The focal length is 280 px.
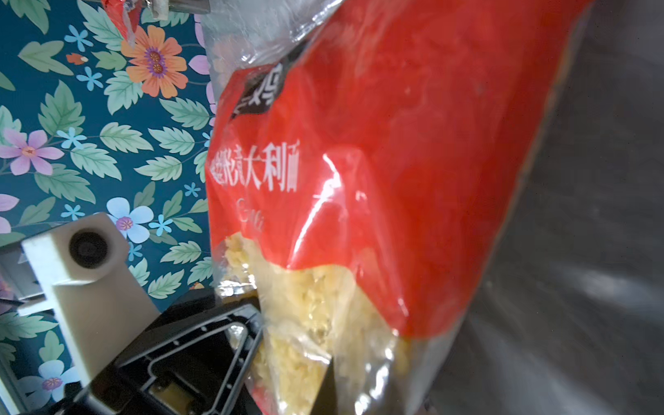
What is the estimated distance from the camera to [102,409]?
0.140m

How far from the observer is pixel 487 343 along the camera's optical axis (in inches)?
3.98

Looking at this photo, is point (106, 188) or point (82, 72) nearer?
point (82, 72)

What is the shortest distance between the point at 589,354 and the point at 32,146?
66.9cm

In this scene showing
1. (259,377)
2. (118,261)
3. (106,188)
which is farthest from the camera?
(106,188)

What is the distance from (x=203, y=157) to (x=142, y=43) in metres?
0.191

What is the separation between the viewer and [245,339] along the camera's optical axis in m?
0.146

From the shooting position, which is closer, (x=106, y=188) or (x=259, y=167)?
(x=259, y=167)

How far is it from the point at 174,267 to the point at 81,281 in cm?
48.6

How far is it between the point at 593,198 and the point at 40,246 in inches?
9.09

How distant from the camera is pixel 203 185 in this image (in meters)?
0.589

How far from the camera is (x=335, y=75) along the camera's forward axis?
0.073 metres

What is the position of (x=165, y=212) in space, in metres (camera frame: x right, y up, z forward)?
(-0.323, -0.010, 0.571)

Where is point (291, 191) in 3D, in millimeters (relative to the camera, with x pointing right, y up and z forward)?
(-12, 5, 86)

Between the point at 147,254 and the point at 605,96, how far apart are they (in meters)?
0.675

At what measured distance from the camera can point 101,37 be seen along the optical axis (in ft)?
1.538

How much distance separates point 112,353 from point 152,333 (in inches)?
1.19

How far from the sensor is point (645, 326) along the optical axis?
59mm

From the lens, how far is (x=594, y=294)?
0.221 feet

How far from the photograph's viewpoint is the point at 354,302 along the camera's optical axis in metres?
0.072

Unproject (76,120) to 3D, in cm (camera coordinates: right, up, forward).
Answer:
(-40.3, 13.0, 48.0)

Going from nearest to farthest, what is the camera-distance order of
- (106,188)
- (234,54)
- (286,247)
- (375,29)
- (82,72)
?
(375,29)
(286,247)
(234,54)
(82,72)
(106,188)
